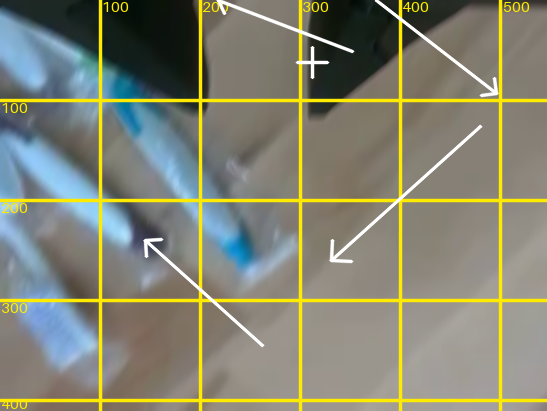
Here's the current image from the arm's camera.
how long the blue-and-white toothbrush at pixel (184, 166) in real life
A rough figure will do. 85 mm.
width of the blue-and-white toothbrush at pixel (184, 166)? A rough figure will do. The blue-and-white toothbrush at pixel (184, 166): about 14 mm.
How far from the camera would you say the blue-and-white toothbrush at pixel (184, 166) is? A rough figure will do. It's 163 mm away.
